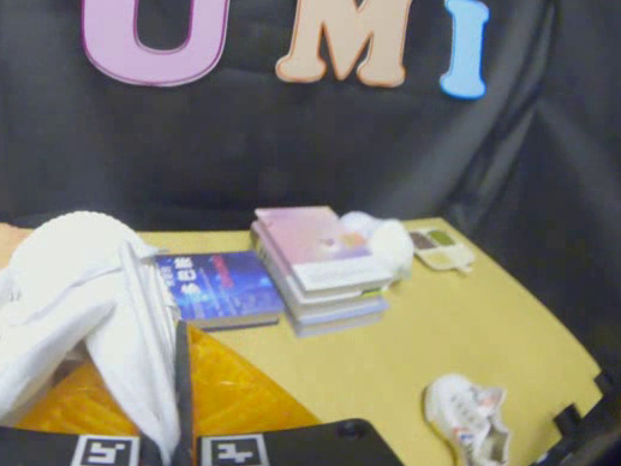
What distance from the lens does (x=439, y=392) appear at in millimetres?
486

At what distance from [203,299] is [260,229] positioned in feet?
0.693

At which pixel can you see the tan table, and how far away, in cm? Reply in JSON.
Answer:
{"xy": [415, 344], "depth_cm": 62.4}

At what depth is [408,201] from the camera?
1066 mm

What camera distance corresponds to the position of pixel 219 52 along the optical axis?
0.673 metres

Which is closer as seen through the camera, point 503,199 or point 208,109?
point 208,109

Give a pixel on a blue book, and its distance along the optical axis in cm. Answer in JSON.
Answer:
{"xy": [221, 285], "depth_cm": 57.8}

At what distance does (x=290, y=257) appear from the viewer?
23.64 inches

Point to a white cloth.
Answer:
(65,306)

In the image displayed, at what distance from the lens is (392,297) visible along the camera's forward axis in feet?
2.408

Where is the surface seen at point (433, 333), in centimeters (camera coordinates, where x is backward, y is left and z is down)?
(-65.8, -22.8, 20.3)

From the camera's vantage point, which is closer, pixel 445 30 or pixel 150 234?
pixel 150 234

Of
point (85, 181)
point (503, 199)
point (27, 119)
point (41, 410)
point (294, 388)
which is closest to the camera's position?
point (41, 410)

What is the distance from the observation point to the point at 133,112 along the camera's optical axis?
2.218ft

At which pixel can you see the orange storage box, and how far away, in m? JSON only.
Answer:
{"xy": [240, 396], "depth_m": 0.100}

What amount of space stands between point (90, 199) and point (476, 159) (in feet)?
3.493

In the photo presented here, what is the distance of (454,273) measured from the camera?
853mm

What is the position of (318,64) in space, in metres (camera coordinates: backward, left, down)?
(-0.770, -0.039, -0.400)

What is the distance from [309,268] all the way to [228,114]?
0.412 metres

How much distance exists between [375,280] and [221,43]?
56.6 centimetres

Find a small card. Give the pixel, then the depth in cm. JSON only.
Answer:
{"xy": [441, 246], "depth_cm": 89.5}

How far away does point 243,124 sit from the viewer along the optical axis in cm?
78.3
